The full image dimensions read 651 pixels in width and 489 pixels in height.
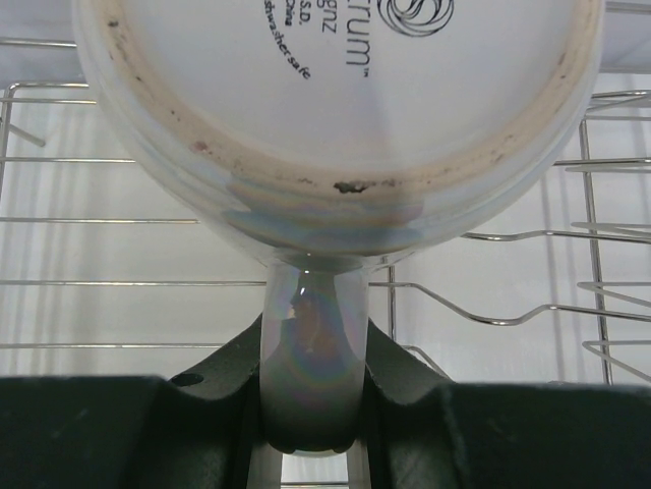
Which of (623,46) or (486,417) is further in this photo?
(623,46)

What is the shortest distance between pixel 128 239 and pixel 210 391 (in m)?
0.171

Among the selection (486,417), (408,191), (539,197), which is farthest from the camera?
(539,197)

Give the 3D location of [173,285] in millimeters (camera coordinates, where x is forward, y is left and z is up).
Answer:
(209, 80, -20)

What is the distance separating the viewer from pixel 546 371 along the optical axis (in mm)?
216

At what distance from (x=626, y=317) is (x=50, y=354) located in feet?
1.017

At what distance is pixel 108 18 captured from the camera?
0.068 meters

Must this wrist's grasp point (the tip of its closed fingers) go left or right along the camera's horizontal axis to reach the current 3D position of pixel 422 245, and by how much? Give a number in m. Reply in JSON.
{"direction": "right", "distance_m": 0.021}

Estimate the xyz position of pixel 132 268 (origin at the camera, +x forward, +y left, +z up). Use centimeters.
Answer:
(20.9, 10.2, -1.1)

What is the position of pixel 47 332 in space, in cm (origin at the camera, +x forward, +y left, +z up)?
(20.2, 14.3, -4.3)

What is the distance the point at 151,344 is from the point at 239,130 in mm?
170

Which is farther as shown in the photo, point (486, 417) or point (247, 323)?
point (247, 323)

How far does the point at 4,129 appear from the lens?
7.81 inches

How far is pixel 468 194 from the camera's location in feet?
0.223

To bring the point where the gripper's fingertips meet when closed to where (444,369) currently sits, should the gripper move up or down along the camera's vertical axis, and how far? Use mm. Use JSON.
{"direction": "down", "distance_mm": 44}

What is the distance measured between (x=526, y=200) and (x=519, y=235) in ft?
0.072

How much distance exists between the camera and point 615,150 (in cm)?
23.9

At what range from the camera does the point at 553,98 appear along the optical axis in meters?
0.071

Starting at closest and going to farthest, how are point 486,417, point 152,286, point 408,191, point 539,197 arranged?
1. point 486,417
2. point 408,191
3. point 152,286
4. point 539,197

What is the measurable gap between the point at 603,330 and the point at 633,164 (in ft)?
0.337

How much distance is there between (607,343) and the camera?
0.710 feet

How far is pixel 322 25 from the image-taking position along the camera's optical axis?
2.79 inches

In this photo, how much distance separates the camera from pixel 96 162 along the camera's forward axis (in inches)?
8.44

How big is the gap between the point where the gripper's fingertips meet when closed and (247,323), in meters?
0.072

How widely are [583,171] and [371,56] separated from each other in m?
0.220

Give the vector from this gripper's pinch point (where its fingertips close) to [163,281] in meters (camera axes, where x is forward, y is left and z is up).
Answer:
(0.060, 0.082, 0.002)

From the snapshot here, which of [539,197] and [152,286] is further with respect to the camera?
[539,197]
